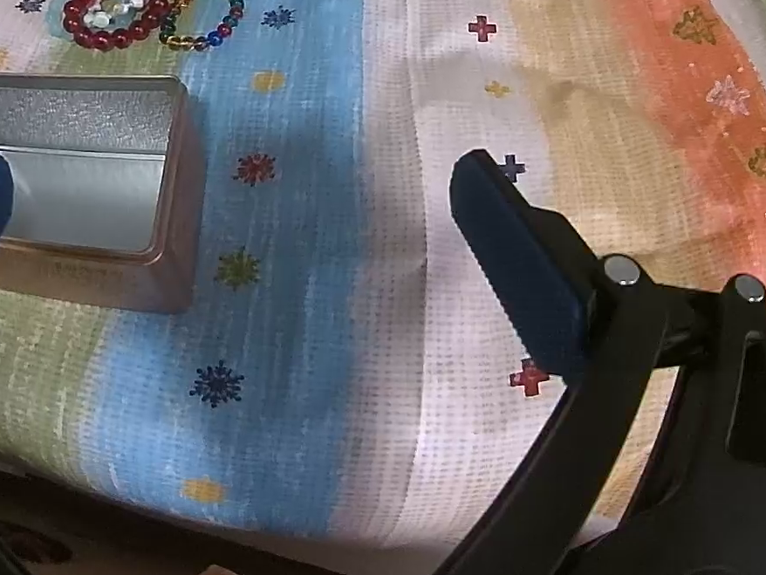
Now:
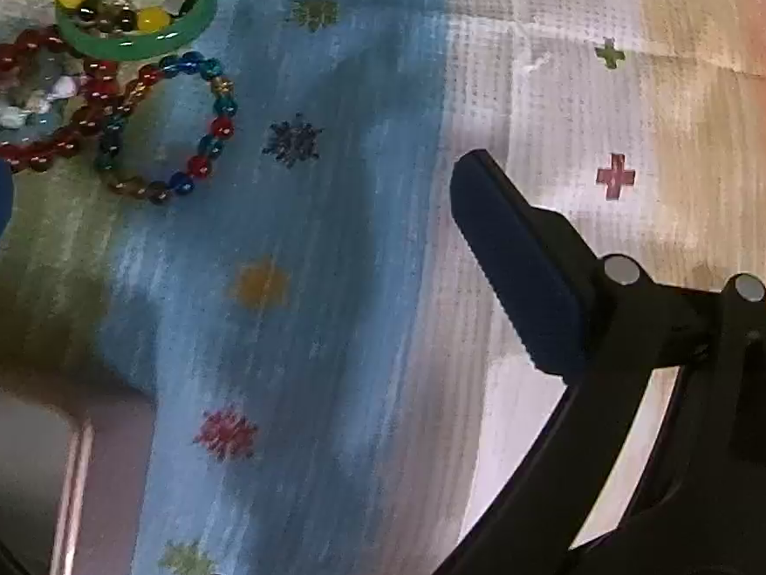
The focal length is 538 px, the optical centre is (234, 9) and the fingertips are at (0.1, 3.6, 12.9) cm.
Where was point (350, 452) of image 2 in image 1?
[337, 161]
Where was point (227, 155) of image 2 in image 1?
[240, 25]
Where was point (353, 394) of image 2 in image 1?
[333, 127]
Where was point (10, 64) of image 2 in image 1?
out of view
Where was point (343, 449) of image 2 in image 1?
[332, 157]
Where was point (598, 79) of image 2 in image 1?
out of view
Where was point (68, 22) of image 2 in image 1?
out of view
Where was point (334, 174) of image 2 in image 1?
[305, 28]
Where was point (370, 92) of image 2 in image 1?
out of view
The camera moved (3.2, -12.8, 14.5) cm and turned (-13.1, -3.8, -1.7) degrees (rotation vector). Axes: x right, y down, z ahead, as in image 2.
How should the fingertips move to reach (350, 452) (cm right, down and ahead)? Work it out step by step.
In image 1: (337, 161)
Lens distortion: too large to triangulate
Estimated depth ~ 13.3 cm
Right of the camera ~ 3.9 cm
Down from the camera ~ 15.1 cm
From the fingertips = (right, down, depth) - fingertips = (3.9, 15.1, 13.3) - (0.1, 3.6, 12.9) = (3.8, 11.5, 0.4) cm
Between the fingers? no
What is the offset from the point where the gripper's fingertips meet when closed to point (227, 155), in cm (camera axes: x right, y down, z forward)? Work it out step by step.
In image 1: (240, 25)
Lens distortion: small
Without the rotation = (240, 25) rotated by (13.1, 3.8, 1.7) degrees = (278, -99)
Disparity in y = -99 - 155 = -254 px
Pixels from centre = -99 - 9 = -108 px
Depth = (focal length * move down - pixels from centre * move ahead) / disparity = (538 * (-12.8) - (-108) * 14.5) / (-254) = (-6886.4 - (-1566)) / (-254) = -5320.4 / (-254) = 20.9 cm
Right of the camera ~ -0.3 cm
Down from the camera ~ 5.9 cm
From the fingertips = (right, down, depth) - fingertips = (-0.3, 5.9, 20.9) - (0.1, 3.6, 12.9) = (-0.4, 2.3, 8.0) cm
Between the fingers? no
